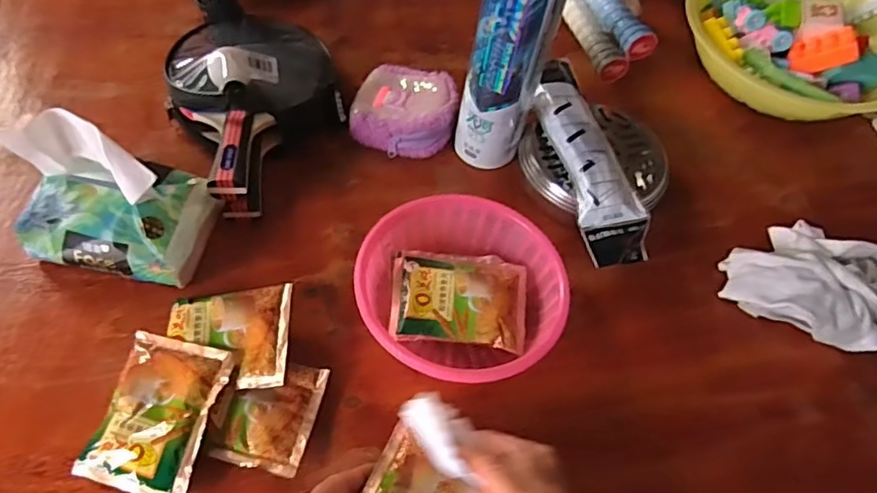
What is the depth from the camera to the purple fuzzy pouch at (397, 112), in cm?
59.3
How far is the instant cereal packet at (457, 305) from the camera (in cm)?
48.0
